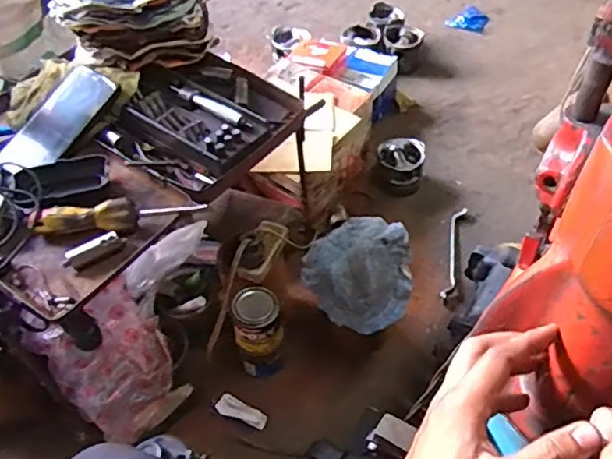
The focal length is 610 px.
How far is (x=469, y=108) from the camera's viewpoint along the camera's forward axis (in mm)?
1350

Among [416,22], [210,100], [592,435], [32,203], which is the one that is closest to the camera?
[592,435]

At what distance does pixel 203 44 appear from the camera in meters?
0.883

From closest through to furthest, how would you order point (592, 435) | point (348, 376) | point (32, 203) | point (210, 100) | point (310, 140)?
point (592, 435)
point (32, 203)
point (210, 100)
point (348, 376)
point (310, 140)

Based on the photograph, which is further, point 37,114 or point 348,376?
point 348,376

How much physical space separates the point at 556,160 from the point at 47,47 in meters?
0.951

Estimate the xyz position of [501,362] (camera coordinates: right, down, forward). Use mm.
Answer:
(121, 82, 365)

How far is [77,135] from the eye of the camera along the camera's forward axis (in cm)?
79.1

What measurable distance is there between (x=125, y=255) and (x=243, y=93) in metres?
0.279

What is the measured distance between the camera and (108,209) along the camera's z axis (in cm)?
69.3

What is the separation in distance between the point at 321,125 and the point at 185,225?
29.6 cm

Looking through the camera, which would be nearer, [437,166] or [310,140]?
[310,140]

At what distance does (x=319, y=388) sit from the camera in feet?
3.070

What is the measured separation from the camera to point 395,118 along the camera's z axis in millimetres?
1358

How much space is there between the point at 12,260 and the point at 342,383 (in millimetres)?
500

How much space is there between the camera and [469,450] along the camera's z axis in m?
0.332

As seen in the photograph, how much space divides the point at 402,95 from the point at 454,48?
0.761 ft

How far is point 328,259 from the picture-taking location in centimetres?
86.7

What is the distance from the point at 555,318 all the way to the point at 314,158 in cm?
67.5

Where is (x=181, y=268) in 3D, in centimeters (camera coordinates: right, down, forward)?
(-20.9, 6.6, 102.8)

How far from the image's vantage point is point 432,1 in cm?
167.5

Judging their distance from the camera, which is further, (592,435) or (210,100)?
(210,100)

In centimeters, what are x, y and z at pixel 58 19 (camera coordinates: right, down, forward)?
(-32.5, -27.6, 82.6)
